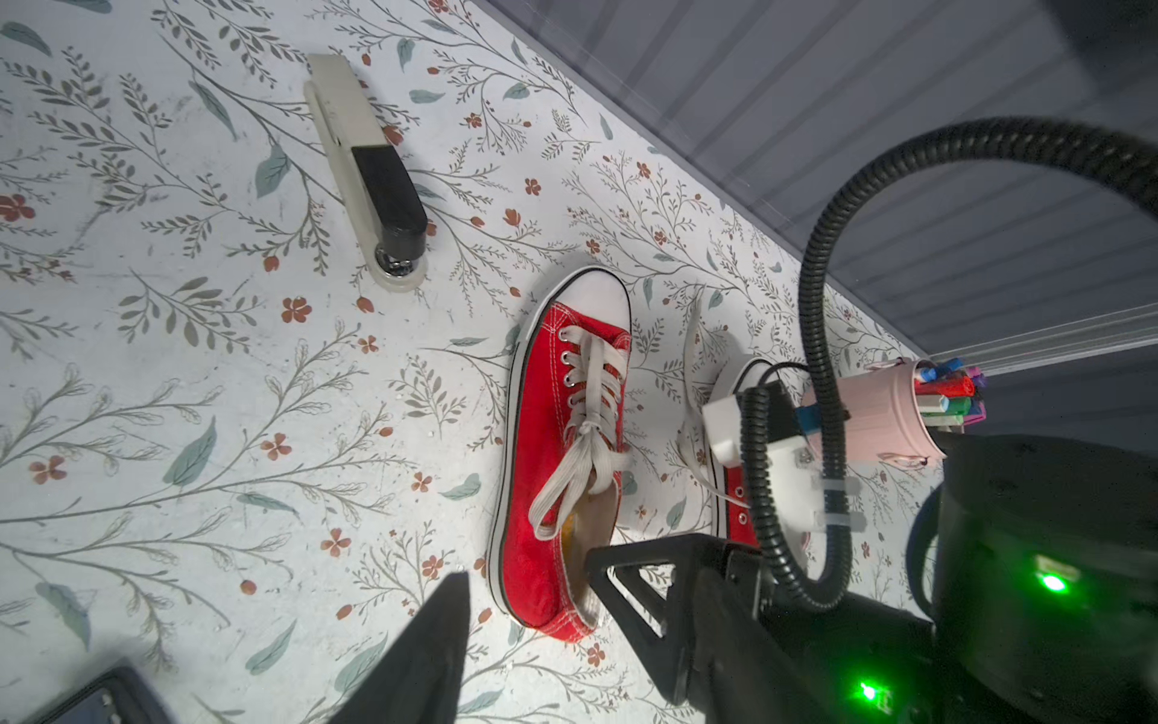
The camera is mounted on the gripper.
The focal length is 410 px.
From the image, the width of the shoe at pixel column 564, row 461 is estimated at 8 centimeters.
